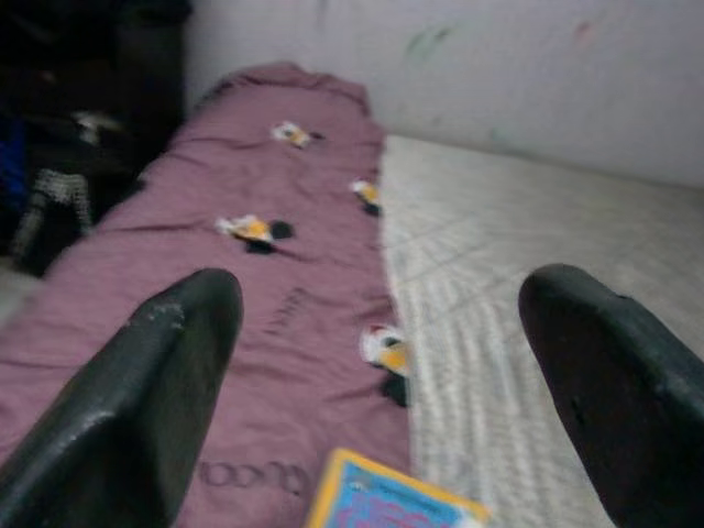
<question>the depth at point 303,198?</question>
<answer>0.877 m</answer>
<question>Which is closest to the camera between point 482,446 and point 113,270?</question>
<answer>point 482,446</answer>
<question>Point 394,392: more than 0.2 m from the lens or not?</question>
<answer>yep</answer>
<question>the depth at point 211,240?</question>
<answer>0.727 m</answer>
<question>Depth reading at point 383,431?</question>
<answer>0.487 m</answer>
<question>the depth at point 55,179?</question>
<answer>1.014 m</answer>
